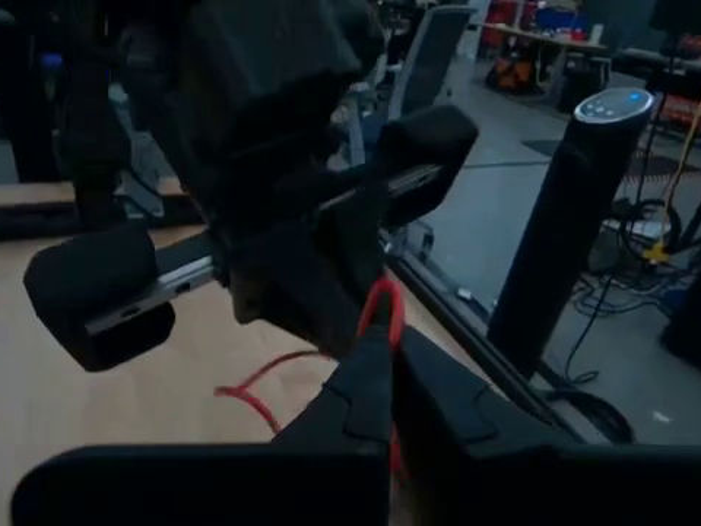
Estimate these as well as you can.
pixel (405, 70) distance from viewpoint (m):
1.9
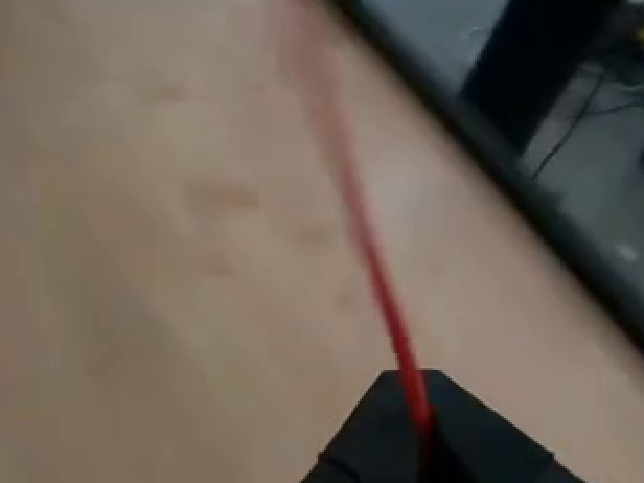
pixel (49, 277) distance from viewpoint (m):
0.3
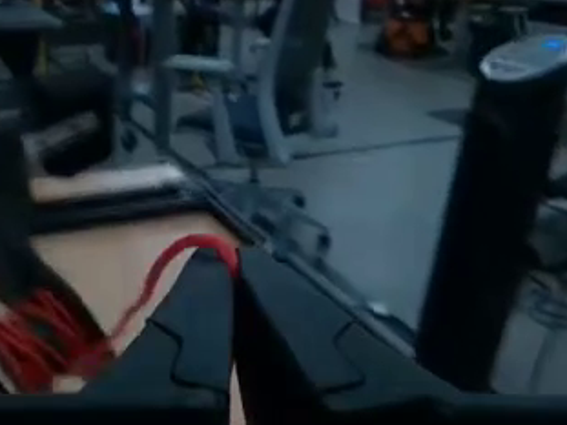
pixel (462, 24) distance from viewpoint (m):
6.1
